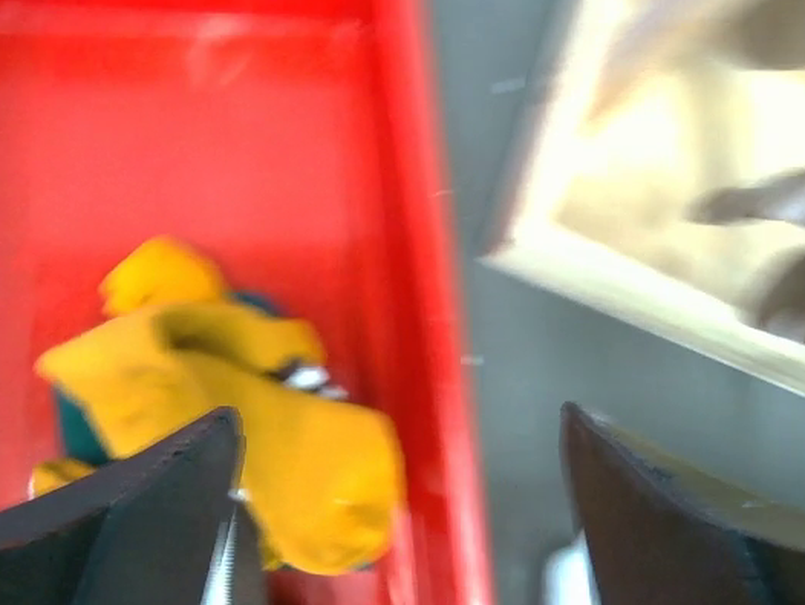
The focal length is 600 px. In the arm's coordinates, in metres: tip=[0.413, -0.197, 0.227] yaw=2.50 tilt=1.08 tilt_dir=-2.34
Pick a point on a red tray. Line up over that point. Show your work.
Red tray: at (86, 115)
Going straight down, the gripper lands at: (332, 438)
Offset right in the picture ≈ -0.141 m
Offset up in the picture ≈ 0.183 m
Picture right, in the arm's axes = (cos(yaw), sin(yaw)) = (cos(2.50), sin(2.50)) = (-0.801, 0.598)
Picture up, in the arm's axes = (-sin(yaw), cos(yaw)) = (-0.598, -0.801)
Move = offset right × picture right + offset up × picture up = -0.141 × (-0.801, 0.598) + 0.183 × (-0.598, -0.801) = (0.004, -0.231) m
Target = tip + move = (0.413, -0.197) + (0.004, -0.231) = (0.417, -0.428) m
Length of the move = √(0.004² + (-0.231)²) = 0.231 m
Lined up already (within 0.02 m)? 0.231 ≥ 0.02, so no
